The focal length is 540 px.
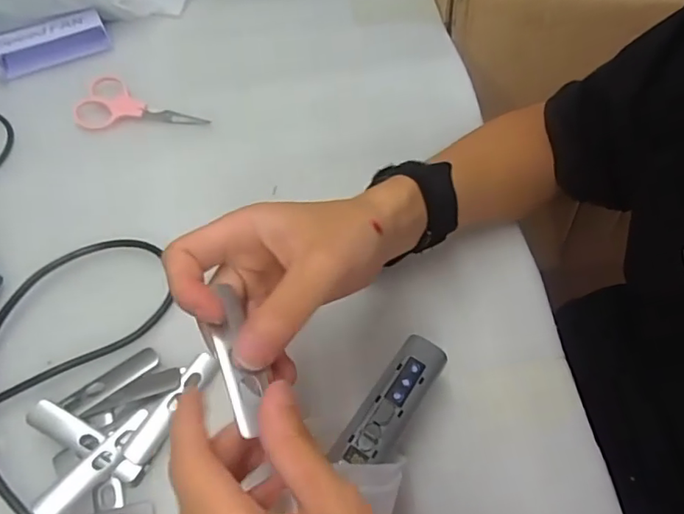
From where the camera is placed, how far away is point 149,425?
0.355 meters

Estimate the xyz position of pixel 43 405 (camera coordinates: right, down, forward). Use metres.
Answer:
(-0.187, 0.094, 0.356)

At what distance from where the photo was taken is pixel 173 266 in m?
0.258

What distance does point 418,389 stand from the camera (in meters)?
0.332

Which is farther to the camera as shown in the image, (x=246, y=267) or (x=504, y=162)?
(x=504, y=162)

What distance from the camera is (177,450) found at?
0.208 m

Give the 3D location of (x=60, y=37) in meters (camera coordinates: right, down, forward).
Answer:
(-0.248, -0.193, 0.510)

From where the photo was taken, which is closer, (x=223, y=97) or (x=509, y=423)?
(x=509, y=423)

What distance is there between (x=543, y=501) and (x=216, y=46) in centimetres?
47.9

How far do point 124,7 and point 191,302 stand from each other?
397 millimetres

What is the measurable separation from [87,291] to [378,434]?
24.0 centimetres

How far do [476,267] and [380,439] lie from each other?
0.156m

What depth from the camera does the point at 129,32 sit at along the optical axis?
543mm

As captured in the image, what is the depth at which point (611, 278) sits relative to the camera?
76.5cm

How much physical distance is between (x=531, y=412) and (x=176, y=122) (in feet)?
1.223

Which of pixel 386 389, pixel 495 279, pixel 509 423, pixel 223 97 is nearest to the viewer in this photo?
pixel 386 389

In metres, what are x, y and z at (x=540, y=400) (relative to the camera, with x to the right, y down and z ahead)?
(0.139, 0.100, 0.369)

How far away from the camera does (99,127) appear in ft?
1.585

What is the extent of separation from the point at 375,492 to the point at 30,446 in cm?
22.4

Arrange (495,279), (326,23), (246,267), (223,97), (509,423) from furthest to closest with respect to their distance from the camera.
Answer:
(326,23), (223,97), (495,279), (509,423), (246,267)

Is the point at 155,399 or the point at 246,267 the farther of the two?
the point at 155,399

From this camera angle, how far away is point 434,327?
39.3cm

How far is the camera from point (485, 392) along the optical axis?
0.375 metres
